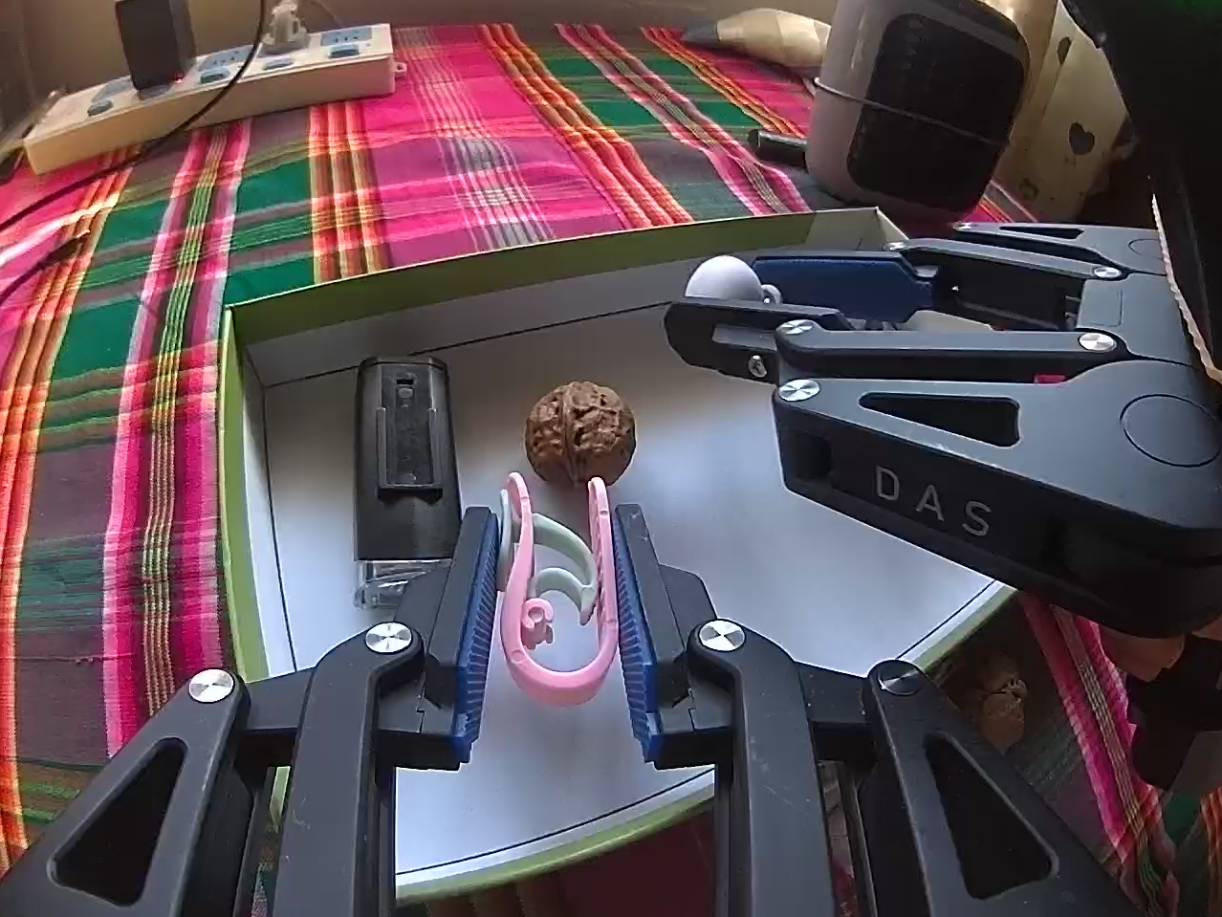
As seen in the frame, should the brown wrinkled walnut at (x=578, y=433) be carried up or down to reach the pink clip?
down
Is the brown wrinkled walnut skinnier than 5 centimeters?
Yes
